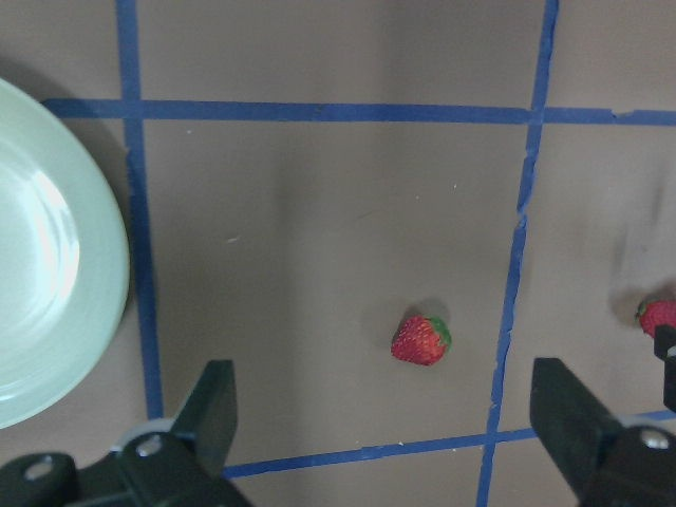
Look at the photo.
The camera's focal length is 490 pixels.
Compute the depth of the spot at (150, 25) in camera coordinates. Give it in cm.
25.2cm.
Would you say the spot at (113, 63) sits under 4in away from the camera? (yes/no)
no
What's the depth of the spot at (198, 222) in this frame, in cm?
Roughly 28.4cm.
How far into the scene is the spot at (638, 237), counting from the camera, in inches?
That's 13.8in.
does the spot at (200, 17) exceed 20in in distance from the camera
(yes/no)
no
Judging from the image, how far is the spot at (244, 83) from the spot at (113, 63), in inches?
Estimated: 2.6in.
